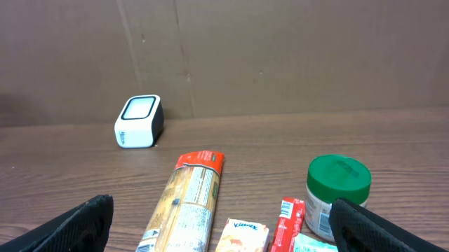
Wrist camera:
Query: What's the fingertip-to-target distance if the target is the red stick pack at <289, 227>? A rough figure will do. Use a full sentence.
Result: Distance from the claw tips to the red stick pack at <289, 227> is estimated at 23 cm.
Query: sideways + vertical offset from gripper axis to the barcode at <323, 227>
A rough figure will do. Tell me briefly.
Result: Move 12 cm right and 15 cm down.
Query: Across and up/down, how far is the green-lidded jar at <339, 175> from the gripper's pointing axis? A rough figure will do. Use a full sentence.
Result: It's 13 cm right and 8 cm down in the gripper's frame.
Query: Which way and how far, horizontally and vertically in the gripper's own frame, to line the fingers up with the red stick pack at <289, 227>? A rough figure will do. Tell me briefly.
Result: Shift 8 cm right and 16 cm down.
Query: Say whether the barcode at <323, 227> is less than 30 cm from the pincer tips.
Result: yes
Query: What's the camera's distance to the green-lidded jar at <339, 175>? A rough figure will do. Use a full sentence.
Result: The distance from the camera to the green-lidded jar at <339, 175> is 25 cm.
